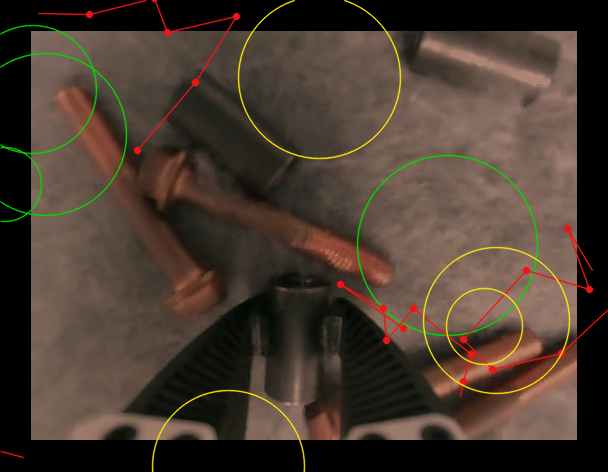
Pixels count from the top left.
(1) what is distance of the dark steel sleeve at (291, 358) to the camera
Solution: 110 mm
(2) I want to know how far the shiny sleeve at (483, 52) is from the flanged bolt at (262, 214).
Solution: 73 mm
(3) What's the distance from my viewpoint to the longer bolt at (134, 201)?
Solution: 114 mm
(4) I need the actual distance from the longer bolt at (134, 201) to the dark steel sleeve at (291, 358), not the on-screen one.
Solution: 65 mm
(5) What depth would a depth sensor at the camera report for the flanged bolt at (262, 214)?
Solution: 112 mm
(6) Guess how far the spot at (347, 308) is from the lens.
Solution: 115 mm
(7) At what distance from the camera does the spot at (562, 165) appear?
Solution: 110 mm
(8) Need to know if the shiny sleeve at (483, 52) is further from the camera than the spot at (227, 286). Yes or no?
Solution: no
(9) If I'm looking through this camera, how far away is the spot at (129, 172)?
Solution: 114 mm
